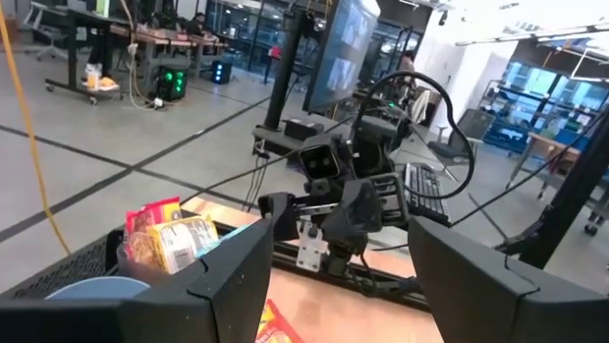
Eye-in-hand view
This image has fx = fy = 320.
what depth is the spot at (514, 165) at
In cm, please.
About 504.0 cm
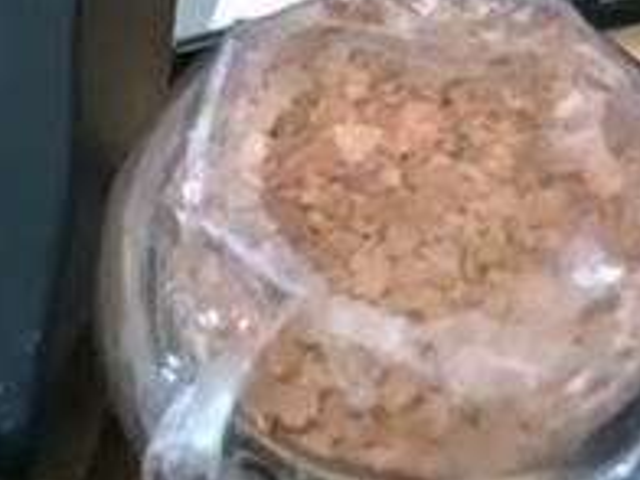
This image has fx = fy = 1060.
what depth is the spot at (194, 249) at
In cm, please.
About 6.7 cm
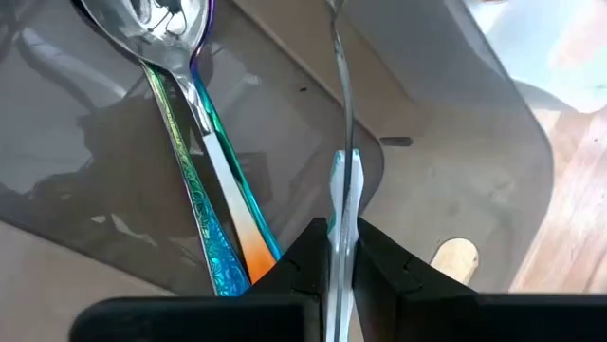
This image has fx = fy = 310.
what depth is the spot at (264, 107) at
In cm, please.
About 14.2 cm
